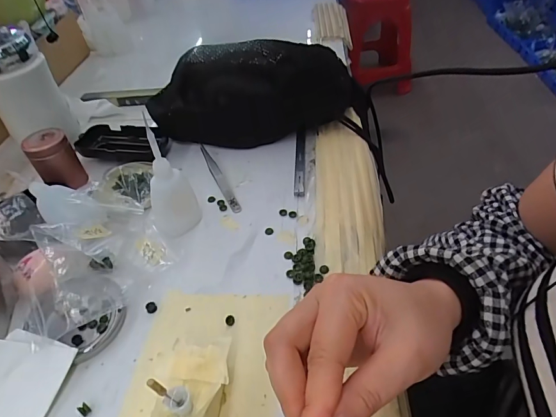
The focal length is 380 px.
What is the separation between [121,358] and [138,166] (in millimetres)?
230

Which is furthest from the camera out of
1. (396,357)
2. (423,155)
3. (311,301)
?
(423,155)

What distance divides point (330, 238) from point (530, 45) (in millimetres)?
2569

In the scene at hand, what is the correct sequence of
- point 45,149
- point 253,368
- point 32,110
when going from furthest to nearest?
point 32,110
point 45,149
point 253,368

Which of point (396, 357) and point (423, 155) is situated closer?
point (396, 357)

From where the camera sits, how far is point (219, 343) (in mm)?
267

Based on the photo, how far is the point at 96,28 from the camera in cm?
88.5

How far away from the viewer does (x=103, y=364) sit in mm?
294

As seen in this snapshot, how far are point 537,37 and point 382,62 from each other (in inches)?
39.02

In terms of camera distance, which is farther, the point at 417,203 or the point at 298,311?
the point at 417,203

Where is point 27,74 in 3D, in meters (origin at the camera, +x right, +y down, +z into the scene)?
(-0.285, -0.153, 0.436)

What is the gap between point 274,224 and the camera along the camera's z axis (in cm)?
38.6

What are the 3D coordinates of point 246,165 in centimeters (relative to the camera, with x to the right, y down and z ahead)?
(-3.9, -5.2, 46.4)

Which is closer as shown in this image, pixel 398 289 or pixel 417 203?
pixel 398 289

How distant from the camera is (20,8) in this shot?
0.570 meters

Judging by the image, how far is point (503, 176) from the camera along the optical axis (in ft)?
5.742

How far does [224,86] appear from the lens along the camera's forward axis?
0.451m

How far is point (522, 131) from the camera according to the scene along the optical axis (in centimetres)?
173.1

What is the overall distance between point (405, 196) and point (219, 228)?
1496 mm

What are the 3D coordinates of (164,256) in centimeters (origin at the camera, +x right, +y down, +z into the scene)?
(-10.7, 4.5, 35.8)

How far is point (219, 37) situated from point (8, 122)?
794 mm

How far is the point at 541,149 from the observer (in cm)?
173.0

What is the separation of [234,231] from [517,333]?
247 millimetres
